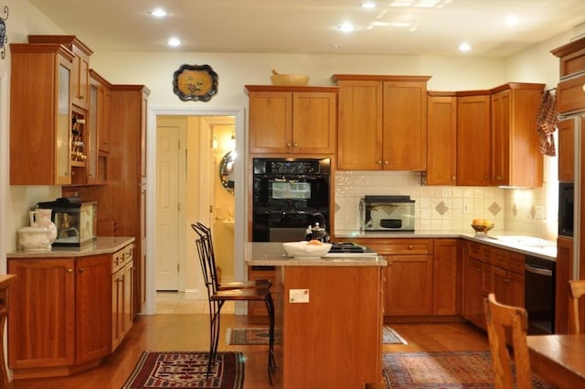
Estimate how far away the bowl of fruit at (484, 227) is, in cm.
556.6
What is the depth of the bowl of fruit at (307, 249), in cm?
352.0
